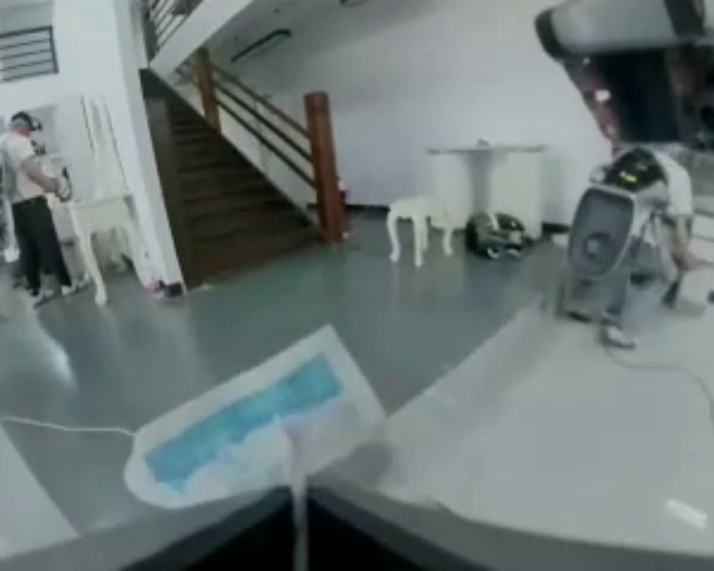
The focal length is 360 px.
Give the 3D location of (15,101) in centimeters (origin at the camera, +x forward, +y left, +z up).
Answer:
(342.8, 469.4, 283.5)

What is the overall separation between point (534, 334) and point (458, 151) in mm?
1783

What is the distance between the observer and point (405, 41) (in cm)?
356.6

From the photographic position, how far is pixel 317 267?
2722mm

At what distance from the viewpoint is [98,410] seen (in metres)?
1.14

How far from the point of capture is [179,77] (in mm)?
4538

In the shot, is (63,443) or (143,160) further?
(143,160)

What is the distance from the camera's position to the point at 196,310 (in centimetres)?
206.0

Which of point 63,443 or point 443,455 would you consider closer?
point 63,443

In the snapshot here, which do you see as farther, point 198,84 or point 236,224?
point 198,84

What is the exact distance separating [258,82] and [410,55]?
2.80m

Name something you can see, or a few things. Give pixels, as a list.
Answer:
- blue band (248, 427)

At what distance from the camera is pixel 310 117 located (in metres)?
3.07

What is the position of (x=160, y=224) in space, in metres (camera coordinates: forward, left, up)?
(2.134, 1.282, 0.427)

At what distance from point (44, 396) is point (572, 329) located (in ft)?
9.89

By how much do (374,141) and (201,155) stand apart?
207.6 cm

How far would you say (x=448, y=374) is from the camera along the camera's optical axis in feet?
4.61

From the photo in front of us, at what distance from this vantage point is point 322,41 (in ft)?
13.81
